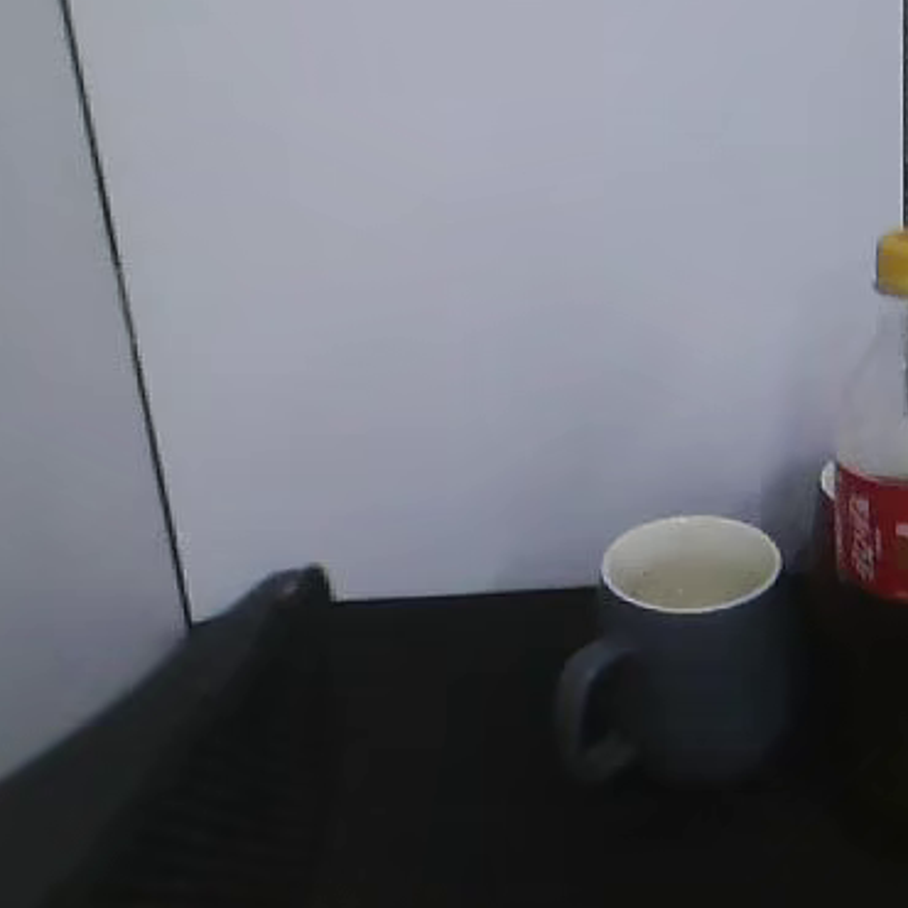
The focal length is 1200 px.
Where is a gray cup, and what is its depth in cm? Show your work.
Location: (688, 656)
Edges: (673, 519), (673, 781)
Span in the image = 781 - 519 = 262 px
Real span: about 11.1 cm
Depth = focal length * real span / span in the image = 1200 * 11.1 / 262 = 50.8 cm
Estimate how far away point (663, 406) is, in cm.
63.1
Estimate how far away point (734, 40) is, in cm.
57.5
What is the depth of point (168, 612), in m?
0.660
